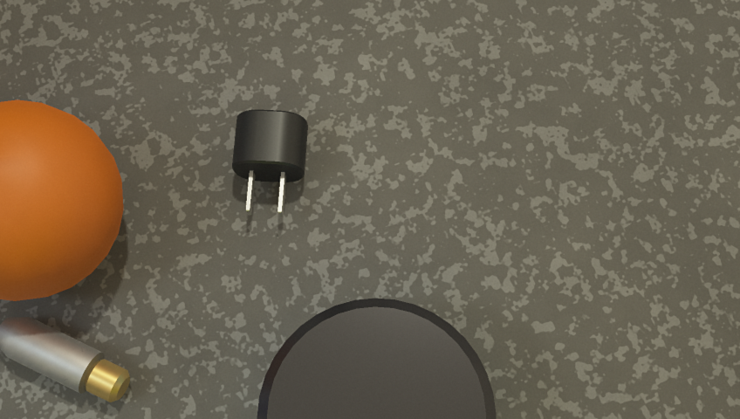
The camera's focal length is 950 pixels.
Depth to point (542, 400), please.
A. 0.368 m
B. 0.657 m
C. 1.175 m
A.
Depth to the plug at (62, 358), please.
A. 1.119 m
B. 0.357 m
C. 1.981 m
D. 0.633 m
B.
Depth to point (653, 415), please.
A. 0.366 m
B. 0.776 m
A.
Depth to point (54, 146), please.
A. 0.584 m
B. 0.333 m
B.
